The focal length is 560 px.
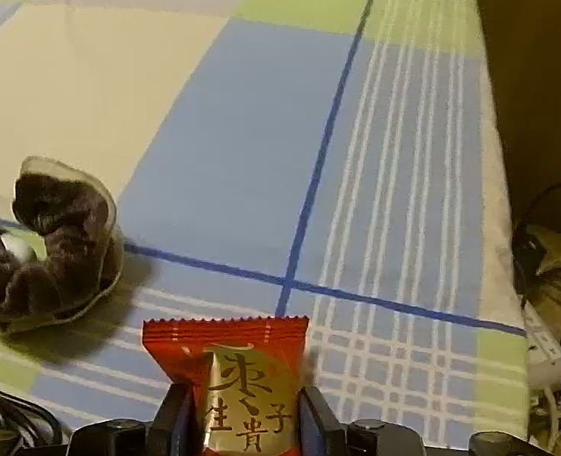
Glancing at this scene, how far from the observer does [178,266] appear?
211mm

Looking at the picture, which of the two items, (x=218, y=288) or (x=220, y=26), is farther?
(x=220, y=26)

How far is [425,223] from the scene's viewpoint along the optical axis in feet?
0.758

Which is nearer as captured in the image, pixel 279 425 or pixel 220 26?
pixel 279 425

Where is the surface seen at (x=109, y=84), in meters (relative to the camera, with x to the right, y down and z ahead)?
(-0.087, -0.075, 0.278)

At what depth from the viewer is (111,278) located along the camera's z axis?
0.193 meters

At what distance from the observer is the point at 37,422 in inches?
6.27

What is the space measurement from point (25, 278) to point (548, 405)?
18.47 inches

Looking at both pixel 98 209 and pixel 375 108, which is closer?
pixel 98 209

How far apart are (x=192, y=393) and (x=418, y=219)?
0.137 meters

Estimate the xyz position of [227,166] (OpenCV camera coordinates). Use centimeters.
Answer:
(-2.3, -2.7, 24.4)

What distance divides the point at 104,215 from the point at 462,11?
280 millimetres

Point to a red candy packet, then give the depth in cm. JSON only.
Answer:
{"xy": [242, 422], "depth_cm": 12.0}

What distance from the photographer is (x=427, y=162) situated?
25.4 centimetres

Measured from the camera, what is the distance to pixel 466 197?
0.793ft

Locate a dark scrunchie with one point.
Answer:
[41,248]

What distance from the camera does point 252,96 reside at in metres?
0.275

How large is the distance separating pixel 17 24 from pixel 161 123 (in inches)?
5.80

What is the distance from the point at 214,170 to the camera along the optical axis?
243 millimetres
